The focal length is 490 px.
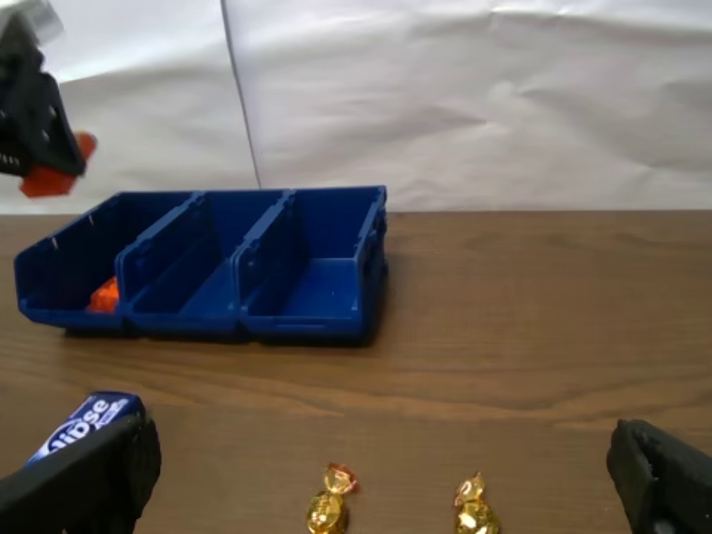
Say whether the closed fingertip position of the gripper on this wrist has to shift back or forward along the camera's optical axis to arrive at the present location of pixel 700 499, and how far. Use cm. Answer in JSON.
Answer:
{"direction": "back", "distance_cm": 2.9}

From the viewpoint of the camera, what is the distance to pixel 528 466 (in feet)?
0.910

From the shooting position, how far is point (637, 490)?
8.7 cm

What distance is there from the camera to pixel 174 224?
45.1 centimetres

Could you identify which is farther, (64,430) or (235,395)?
(235,395)

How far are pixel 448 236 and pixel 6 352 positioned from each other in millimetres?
435

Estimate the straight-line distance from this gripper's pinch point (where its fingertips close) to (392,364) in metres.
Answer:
0.276

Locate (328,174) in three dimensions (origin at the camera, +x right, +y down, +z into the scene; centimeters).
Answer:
(-3.2, -11.2, 59.3)

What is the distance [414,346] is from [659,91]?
383mm

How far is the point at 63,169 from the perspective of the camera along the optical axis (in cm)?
37.1

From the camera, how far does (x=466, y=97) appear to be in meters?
0.513

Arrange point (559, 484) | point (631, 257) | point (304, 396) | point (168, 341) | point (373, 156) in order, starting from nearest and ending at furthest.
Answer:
point (559, 484) → point (304, 396) → point (168, 341) → point (631, 257) → point (373, 156)

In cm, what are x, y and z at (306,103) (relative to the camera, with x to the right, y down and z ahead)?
(-5.5, -18.5, 55.5)

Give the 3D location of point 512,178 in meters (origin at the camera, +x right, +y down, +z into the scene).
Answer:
(0.185, -0.104, 0.564)

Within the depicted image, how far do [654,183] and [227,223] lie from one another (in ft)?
1.578

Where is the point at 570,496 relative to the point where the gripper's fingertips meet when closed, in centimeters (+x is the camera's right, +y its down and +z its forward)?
(11.1, 9.5, 16.0)

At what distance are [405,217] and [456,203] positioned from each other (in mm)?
64

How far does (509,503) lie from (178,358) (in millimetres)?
277

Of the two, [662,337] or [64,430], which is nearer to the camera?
[64,430]

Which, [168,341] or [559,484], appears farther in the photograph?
[168,341]

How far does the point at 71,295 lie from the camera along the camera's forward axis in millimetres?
460

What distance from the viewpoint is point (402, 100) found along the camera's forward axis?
0.529m

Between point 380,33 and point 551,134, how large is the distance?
21.6 centimetres

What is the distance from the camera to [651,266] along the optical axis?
449 mm

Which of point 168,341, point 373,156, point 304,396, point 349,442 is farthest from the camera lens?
point 373,156

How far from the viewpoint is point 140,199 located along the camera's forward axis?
522 millimetres

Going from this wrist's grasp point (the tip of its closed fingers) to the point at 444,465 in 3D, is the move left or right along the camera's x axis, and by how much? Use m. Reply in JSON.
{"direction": "right", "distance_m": 0.046}
